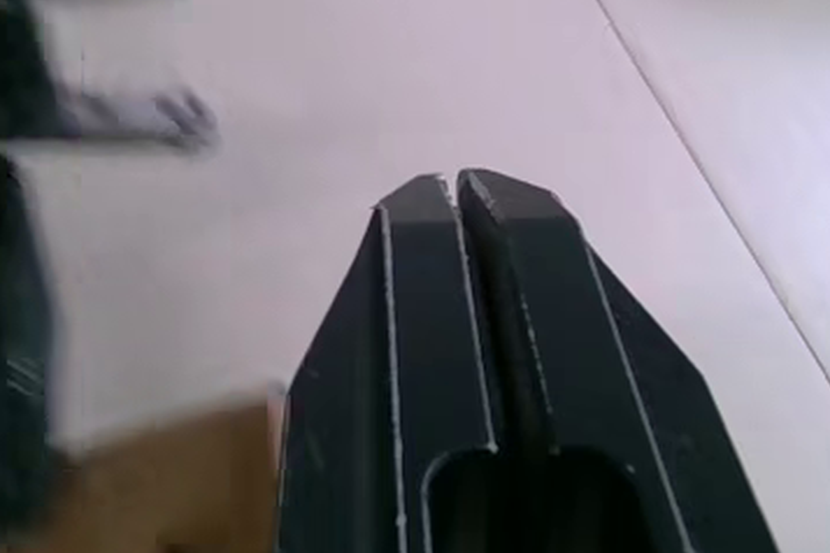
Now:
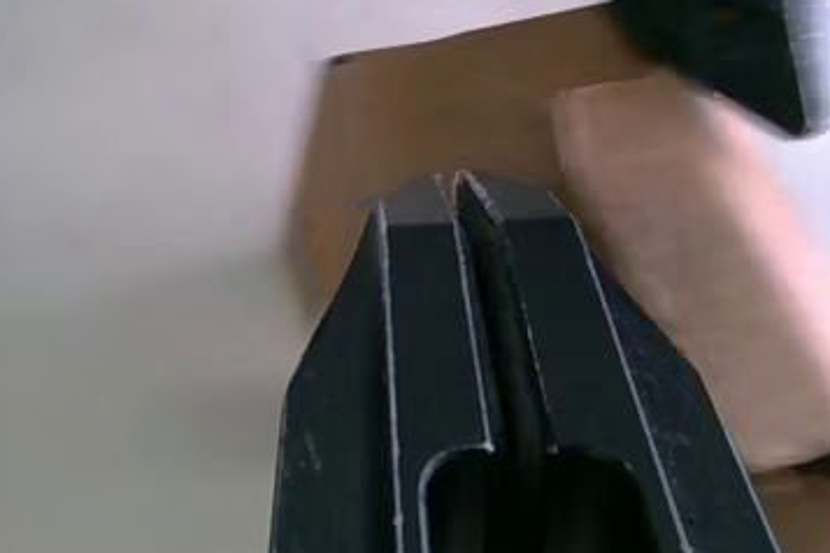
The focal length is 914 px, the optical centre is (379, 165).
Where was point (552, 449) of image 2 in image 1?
on the gripper
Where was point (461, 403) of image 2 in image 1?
on the gripper
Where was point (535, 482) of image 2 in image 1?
on the gripper
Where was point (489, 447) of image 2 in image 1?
on the gripper
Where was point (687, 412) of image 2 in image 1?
on the gripper
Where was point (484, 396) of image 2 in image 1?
on the gripper
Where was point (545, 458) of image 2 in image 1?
on the gripper
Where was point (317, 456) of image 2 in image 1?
on the gripper
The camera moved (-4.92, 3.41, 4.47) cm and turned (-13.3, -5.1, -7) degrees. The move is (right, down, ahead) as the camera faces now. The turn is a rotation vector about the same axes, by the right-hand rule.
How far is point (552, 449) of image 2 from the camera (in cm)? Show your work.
Same point in image 1: it moves with the camera, so can't triangulate
Depth by eye ~ 6.1 cm
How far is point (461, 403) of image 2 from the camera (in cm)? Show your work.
Same point in image 1: it moves with the camera, so can't triangulate
Depth by eye ~ 6.3 cm
